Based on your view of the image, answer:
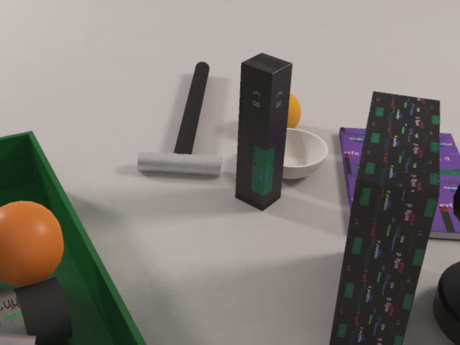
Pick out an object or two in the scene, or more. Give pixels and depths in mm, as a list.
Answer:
- box (262, 129): 786 mm

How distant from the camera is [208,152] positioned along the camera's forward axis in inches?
37.76

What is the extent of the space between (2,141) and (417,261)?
519 millimetres

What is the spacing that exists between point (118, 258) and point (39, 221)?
6.44 inches

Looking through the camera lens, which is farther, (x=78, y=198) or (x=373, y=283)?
(x=78, y=198)

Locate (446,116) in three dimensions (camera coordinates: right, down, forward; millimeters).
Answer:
(342, -89, 1072)

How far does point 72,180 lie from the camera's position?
88.9 cm

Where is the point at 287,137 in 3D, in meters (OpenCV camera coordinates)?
(0.081, -0.049, 0.951)

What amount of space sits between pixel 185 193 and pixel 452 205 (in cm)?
33.6

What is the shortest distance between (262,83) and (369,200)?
255mm

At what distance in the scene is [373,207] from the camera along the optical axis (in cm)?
54.8

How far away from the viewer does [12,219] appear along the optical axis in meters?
0.609

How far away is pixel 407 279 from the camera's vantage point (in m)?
0.578

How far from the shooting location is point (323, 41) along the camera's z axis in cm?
131.1

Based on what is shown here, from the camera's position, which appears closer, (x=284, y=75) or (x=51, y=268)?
(x=51, y=268)

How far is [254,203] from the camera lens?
0.848 metres

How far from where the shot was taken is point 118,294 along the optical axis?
23.99 inches
